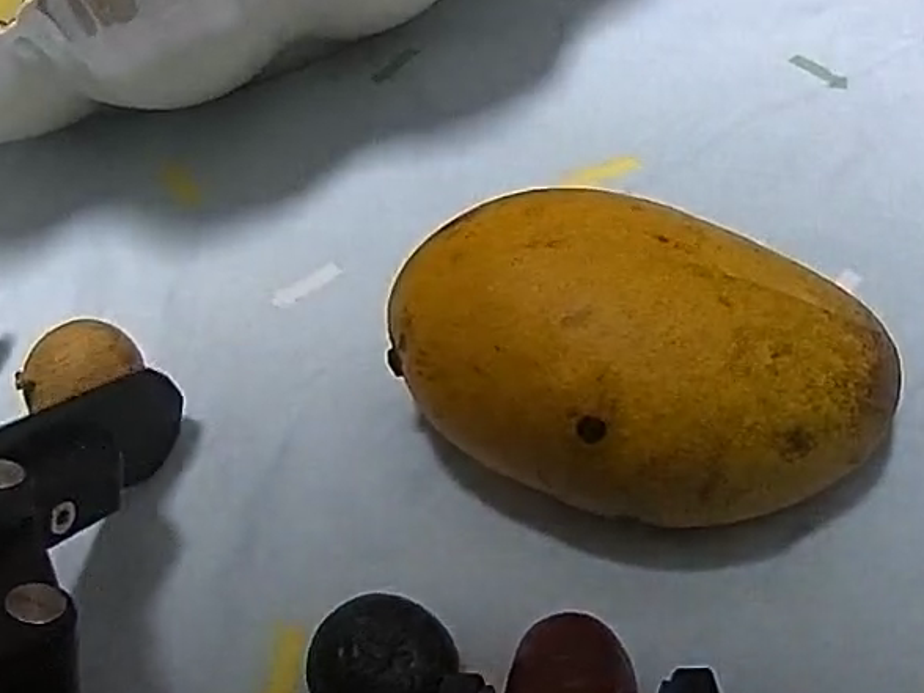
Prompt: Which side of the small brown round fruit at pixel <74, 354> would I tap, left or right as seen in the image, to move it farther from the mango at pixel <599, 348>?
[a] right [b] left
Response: [a] right

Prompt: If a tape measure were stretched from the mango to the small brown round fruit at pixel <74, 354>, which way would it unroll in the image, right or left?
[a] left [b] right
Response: [a] left

